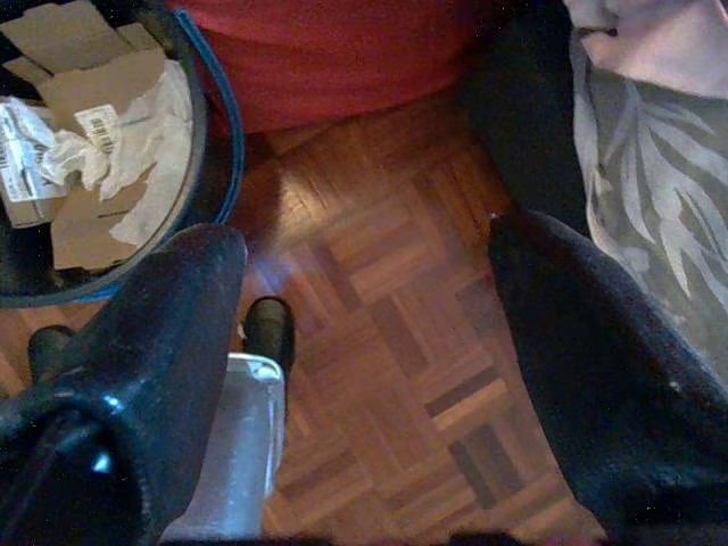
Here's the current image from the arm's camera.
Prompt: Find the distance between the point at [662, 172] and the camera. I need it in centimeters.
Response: Around 36.3 cm.

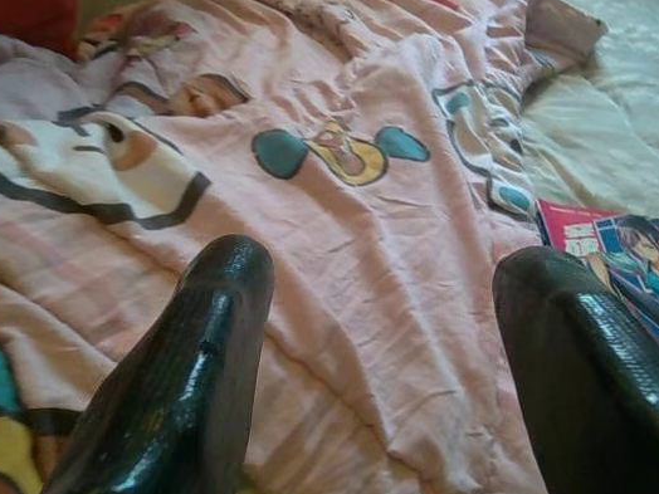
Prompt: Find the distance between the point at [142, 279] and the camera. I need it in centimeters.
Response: Around 24.4 cm.

